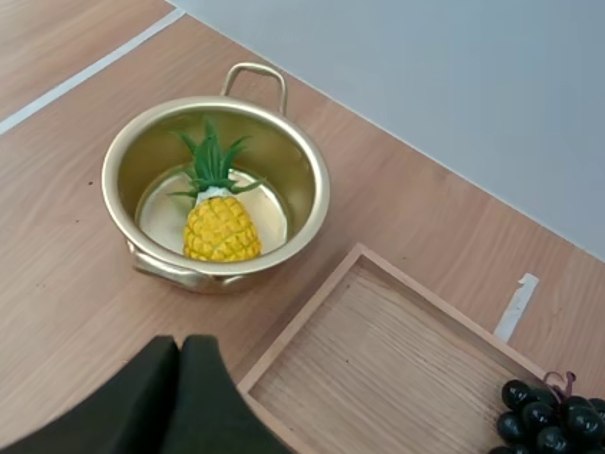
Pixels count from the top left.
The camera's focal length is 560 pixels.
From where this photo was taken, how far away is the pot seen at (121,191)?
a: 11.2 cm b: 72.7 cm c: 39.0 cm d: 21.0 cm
c: 39.0 cm
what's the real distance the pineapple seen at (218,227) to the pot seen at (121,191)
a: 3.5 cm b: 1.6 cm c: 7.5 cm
c: 7.5 cm
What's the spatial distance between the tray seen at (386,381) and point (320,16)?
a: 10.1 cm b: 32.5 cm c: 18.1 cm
b: 32.5 cm
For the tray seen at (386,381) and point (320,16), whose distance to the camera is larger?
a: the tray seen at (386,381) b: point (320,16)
b: point (320,16)
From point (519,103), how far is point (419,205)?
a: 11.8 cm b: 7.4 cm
a: 11.8 cm
